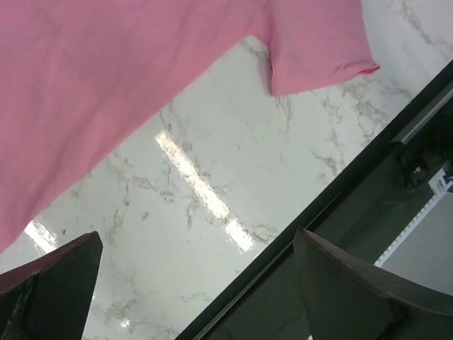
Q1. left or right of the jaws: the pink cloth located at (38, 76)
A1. left

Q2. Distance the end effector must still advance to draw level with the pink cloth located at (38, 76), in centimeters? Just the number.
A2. 22.7

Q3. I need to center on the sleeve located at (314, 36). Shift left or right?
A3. right

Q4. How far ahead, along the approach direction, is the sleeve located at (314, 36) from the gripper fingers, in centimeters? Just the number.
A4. 36.4

